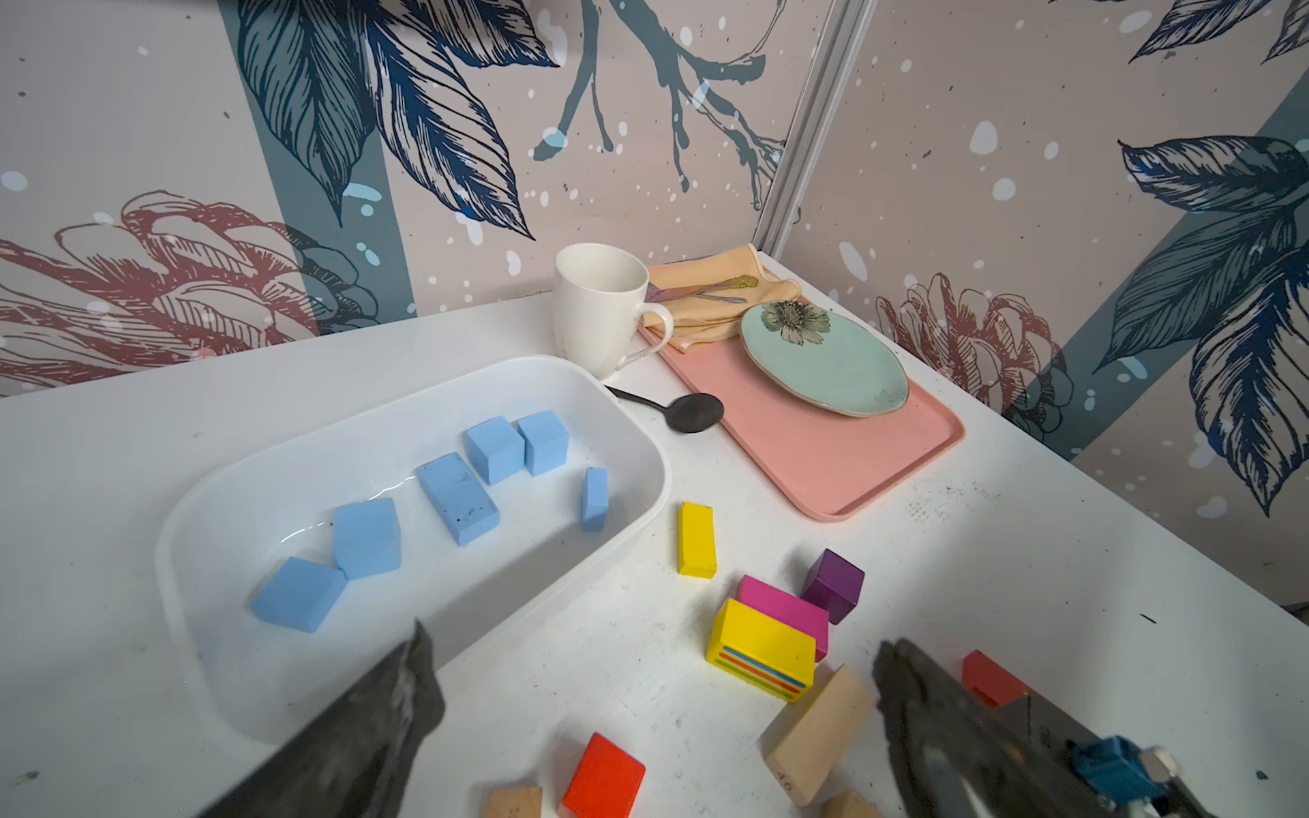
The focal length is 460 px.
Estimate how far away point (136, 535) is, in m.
0.269
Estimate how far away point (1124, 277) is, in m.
0.493
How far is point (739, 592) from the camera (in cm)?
31.3
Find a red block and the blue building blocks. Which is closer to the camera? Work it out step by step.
Red block: pixel (607, 776), depth ~ 21.2 cm
Blue building blocks: pixel (457, 498), depth ~ 31.1 cm
Depths: 21.2 < 31.1
Closer: red block
